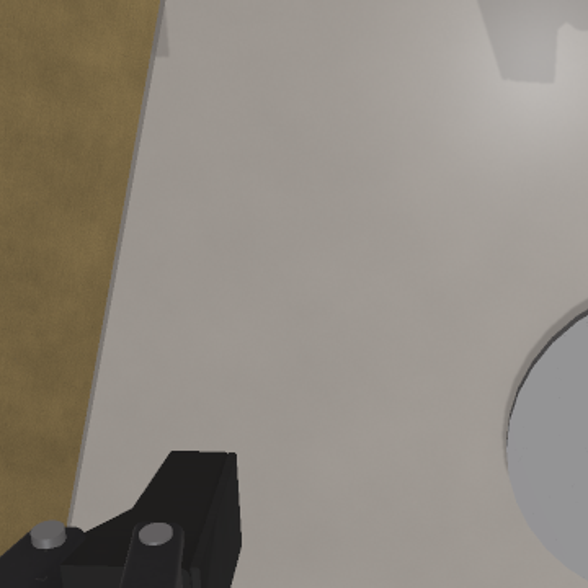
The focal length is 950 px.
tool-frame move to pixel x=219, y=110: Left 5.9 cm, up 4.4 cm, forward 11.2 cm
tool tip to pixel x=409, y=487: 12.4 cm
